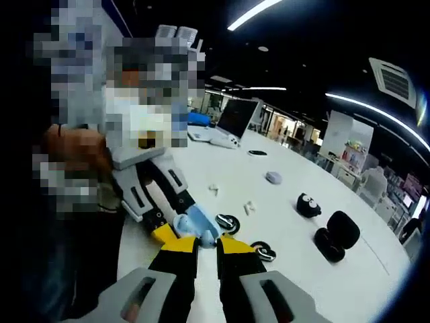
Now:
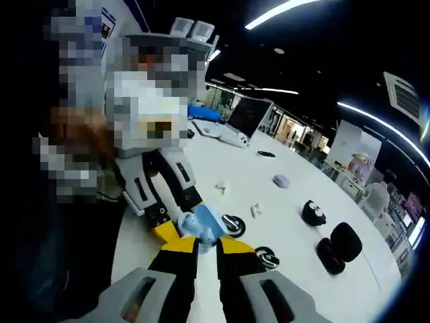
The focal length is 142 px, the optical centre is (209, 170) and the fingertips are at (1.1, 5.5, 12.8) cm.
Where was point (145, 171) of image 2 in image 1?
[140, 180]
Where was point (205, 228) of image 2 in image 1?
[203, 230]
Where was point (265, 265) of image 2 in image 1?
[262, 258]
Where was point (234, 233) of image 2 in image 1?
[229, 231]
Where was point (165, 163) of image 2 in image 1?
[158, 171]
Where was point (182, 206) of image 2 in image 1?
[177, 209]
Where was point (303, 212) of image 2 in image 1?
[297, 205]
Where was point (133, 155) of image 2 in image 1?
[127, 167]
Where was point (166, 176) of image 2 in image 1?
[160, 183]
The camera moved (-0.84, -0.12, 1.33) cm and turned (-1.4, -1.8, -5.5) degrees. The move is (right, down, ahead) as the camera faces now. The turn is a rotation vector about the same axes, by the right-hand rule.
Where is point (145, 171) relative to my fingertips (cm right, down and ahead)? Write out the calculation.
Match in image 1: (140, 180)
Lens distortion: small
With the camera's turn undone = (140, 180) rotated by (1.4, 1.8, 5.5) degrees = (145, 170)
Parallax in y = 170 − 171 = -1 px, too small to triangulate
Depth by eye ≈ 14.8 cm
Right of the camera ≈ -7.2 cm
Down from the camera ≈ 0.2 cm
Offset = (right, down, depth) − fingertips = (-7.2, 0.2, 14.8) − (1.1, 5.5, 12.8) = (-8.3, -5.3, 2.0) cm
Between the fingers? no
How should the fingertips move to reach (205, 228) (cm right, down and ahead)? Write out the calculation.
Match in image 1: (203, 230)
Lens distortion: small
With the camera's turn undone = (203, 230) rotated by (1.4, 1.8, 5.5) degrees = (202, 225)
Parallax in x = 202 − 205 = -3 px, too small to triangulate
Depth by eye ≈ 13.9 cm
Right of the camera ≈ -0.5 cm
Down from the camera ≈ 6.1 cm
Offset = (right, down, depth) − fingertips = (-0.5, 6.1, 13.9) − (1.1, 5.5, 12.8) = (-1.6, 0.6, 1.1) cm
Between the fingers? maybe
